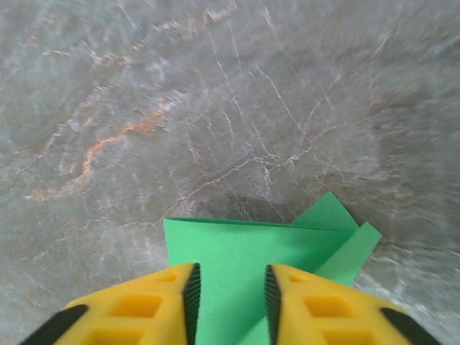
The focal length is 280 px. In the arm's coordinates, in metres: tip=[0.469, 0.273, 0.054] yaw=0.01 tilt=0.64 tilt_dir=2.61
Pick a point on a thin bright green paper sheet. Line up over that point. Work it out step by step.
Thin bright green paper sheet: pixel (325, 244)
Going straight down, the gripper lands at: (266, 249)
Gap right in the image ~ 0.022 m
Gap up in the image ~ 0.006 m
Image right, in the arm's axes = (cos(yaw), sin(yaw)) = (cos(0.01), sin(0.01)) = (1.000, 0.010)
Image up, in the arm's axes = (-sin(yaw), cos(yaw)) = (-0.010, 1.000)
Move = gap right * image right + gap up * image up = 0.022 * (1.000, 0.010) + 0.006 * (-0.010, 1.000) = (0.022, 0.006) m
Goal = tip + move = (0.469, 0.273) + (0.022, 0.006) = (0.491, 0.279) m
Distance to move = sqrt(0.022**2 + 0.006**2) = 0.023 m
Already lined up (within 0.02 m)? 0.023 >= 0.02, so no
